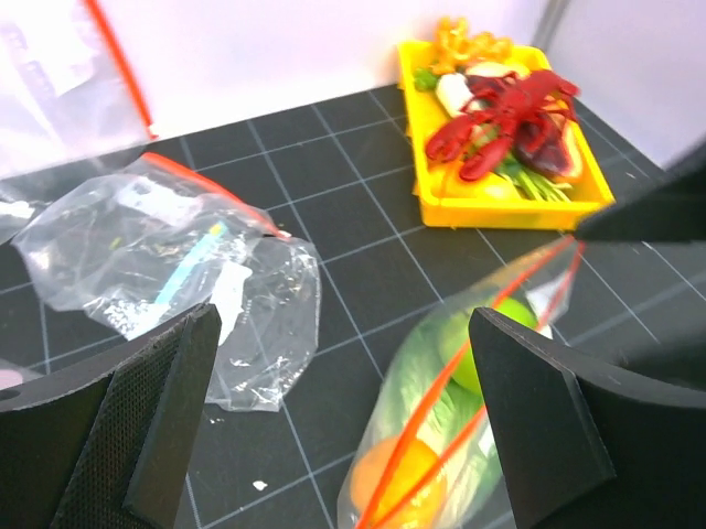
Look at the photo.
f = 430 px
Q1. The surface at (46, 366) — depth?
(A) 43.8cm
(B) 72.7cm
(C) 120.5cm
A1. (A) 43.8cm

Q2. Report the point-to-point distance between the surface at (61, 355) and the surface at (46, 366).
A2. 1.6cm

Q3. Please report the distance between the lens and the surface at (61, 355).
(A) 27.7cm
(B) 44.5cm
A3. (B) 44.5cm

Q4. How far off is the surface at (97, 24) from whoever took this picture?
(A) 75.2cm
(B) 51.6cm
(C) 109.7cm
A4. (B) 51.6cm

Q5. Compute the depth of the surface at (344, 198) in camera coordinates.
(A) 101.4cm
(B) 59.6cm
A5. (B) 59.6cm

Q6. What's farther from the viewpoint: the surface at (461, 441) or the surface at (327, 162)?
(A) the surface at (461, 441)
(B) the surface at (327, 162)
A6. (B) the surface at (327, 162)

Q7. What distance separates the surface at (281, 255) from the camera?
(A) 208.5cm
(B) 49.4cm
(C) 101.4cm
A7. (B) 49.4cm

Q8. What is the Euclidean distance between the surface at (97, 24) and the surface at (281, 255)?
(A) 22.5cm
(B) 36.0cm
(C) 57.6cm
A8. (B) 36.0cm

